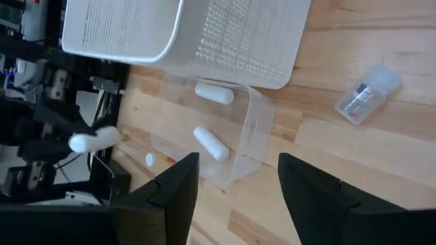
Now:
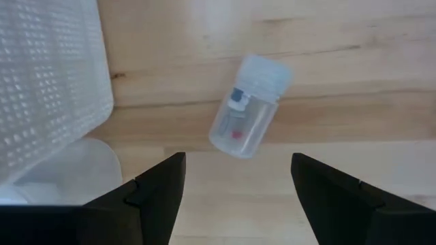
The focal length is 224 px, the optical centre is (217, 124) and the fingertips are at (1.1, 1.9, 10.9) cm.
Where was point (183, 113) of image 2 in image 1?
[322, 95]
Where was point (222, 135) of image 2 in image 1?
[343, 109]
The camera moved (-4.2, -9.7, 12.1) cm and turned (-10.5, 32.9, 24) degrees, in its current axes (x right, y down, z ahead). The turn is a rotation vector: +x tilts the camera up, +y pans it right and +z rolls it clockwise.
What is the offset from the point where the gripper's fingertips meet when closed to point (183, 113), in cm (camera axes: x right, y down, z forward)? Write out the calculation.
Match in image 1: (322, 95)
Lens distortion: small
With the camera's turn undone = (322, 95) rotated by (10.5, -32.9, -24) degrees = (162, 42)
Shift in y = 42 - 113 = -71 px
Pixels from centre = 42 - 124 = -82 px
Depth = (focal length * move down - pixels from centre * move ahead) / shift = (224 * (-9.7) - (-82) * 12.1) / (-71) = (-2172.8 - (-992.2)) / (-71) = -1180.6 / (-71) = 16.6 cm
Right of the camera = (x - centre x) * depth / focal length = (183 - 217) * 16.6 / 224 = -2.5 cm
Down from the camera = (y - centre y) * depth / focal length = (113 - 124) * 16.6 / 224 = -0.8 cm
From the fingertips = (right, down, depth) - fingertips = (-2.5, -0.8, 16.6) - (1.1, 1.9, 10.9) = (-3.6, -2.7, 5.7) cm
Between the fingers? no
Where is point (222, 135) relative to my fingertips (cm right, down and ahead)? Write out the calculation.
Match in image 1: (343, 109)
Lens distortion: small
With the camera's turn undone = (343, 109) rotated by (10.5, -32.9, -24) degrees = (185, 50)
Shift in y = 50 - 135 = -85 px
Pixels from centre = 50 - 124 = -74 px
Depth = (focal length * move down - pixels from centre * move ahead) / shift = (224 * (-9.7) - (-74) * 12.1) / (-85) = (-2172.8 - (-895.4)) / (-85) = -1277.4 / (-85) = 15.0 cm
Right of the camera = (x - centre x) * depth / focal length = (222 - 217) * 15.0 / 224 = 0.3 cm
Down from the camera = (y - centre y) * depth / focal length = (135 - 124) * 15.0 / 224 = 0.7 cm
From the fingertips = (right, down, depth) - fingertips = (0.3, 0.7, 15.0) - (1.1, 1.9, 10.9) = (-0.8, -1.2, 4.1) cm
Between the fingers? no
